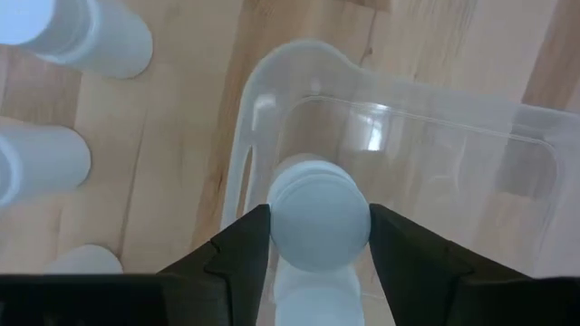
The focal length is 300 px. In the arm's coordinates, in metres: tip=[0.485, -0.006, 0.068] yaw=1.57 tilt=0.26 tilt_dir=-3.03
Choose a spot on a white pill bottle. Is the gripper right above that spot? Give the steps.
White pill bottle: pixel (316, 213)
Where the gripper would land: (318, 216)
Offset right in the image ≈ -0.001 m
Offset up in the image ≈ 0.002 m
Image right, in the arm's axes = (cos(yaw), sin(yaw)) = (cos(1.57), sin(1.57)) = (0.001, 1.000)
Image up, in the arm's axes = (-sin(yaw), cos(yaw)) = (-1.000, 0.001)
Move = offset right × image right + offset up × image up = -0.001 × (0.001, 1.000) + 0.002 × (-1.000, 0.001) = (-0.002, -0.001) m
Goal = tip + move = (0.485, -0.006) + (-0.002, -0.001) = (0.483, -0.007) m
Distance to move = √((-0.002)² + (-0.001)²) = 0.002 m
Lined up (within 0.02 m)? 0.002 < 0.02, so yes
